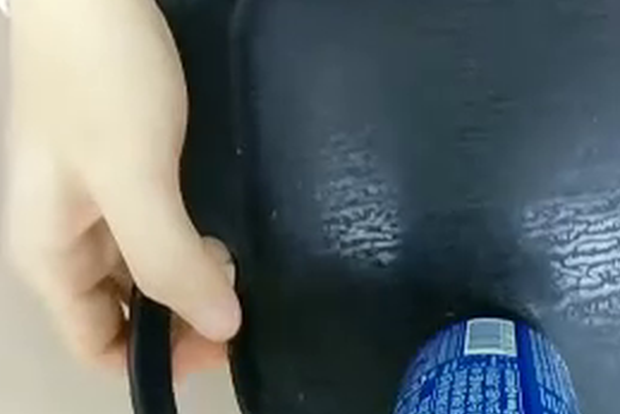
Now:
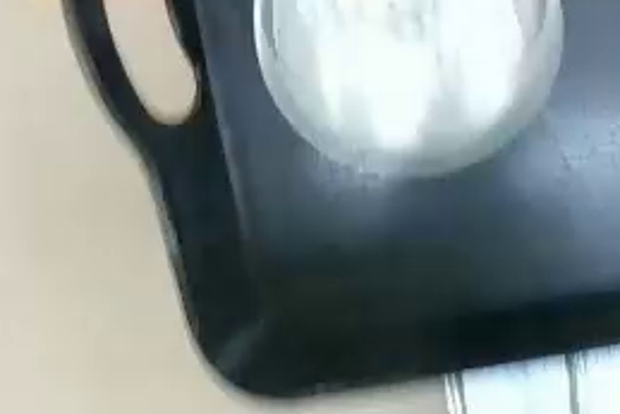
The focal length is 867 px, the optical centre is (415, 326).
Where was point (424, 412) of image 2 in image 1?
out of view
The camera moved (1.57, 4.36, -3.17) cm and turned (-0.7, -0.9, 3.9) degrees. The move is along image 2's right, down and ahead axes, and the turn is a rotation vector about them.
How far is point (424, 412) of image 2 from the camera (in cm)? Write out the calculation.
Match in image 1: out of view, so can't triangulate
Depth by eye ≈ 54.5 cm
